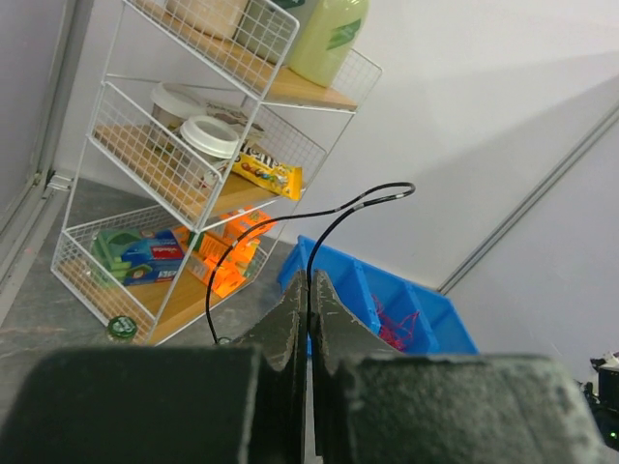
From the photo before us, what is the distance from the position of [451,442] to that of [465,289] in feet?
4.379

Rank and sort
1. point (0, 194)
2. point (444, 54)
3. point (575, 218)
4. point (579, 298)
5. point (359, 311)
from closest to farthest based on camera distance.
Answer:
point (0, 194) < point (359, 311) < point (444, 54) < point (579, 298) < point (575, 218)

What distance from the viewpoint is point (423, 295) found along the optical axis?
957 millimetres

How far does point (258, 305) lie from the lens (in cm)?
75.3

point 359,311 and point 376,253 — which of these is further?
point 376,253

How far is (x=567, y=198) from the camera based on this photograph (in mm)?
1070

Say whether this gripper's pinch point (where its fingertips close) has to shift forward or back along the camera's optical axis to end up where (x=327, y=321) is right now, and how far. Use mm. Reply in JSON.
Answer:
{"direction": "back", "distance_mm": 55}

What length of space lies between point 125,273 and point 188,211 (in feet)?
0.728

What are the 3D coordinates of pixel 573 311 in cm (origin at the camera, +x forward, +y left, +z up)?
(97.0, -66.6, -20.4)

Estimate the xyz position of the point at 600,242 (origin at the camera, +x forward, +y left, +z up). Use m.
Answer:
(0.965, -0.732, -0.023)

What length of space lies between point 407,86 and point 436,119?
123 millimetres

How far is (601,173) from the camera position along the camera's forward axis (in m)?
1.015

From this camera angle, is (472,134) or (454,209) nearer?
(472,134)

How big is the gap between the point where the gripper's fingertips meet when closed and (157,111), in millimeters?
418

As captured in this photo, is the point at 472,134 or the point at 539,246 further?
the point at 539,246

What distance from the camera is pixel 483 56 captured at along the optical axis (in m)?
0.852

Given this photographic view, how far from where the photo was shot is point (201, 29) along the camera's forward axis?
415 mm

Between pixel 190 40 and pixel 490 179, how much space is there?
3.068 ft

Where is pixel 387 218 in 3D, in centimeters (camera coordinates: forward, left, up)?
(107.6, -20.4, 4.0)

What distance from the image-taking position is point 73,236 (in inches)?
22.24

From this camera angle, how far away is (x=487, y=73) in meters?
0.880

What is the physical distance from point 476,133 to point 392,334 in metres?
0.555

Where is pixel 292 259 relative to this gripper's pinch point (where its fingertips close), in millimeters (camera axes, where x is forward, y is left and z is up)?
(662, 47, -37)

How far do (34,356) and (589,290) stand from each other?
1152 millimetres

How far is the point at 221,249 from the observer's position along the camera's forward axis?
0.673 meters

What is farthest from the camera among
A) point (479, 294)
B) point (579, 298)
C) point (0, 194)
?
point (479, 294)

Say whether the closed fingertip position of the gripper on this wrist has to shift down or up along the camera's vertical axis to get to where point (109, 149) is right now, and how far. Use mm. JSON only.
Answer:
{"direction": "up", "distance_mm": 124}
